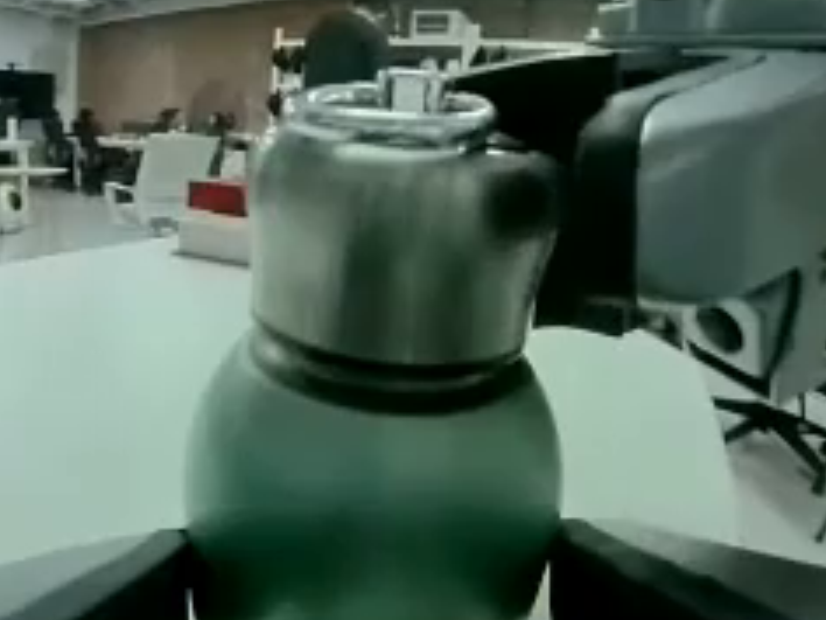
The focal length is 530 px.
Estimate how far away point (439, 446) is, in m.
0.082
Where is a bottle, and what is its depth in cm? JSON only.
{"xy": [372, 446], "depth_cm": 8.2}
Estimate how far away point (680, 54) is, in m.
0.122
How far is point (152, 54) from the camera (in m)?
5.166
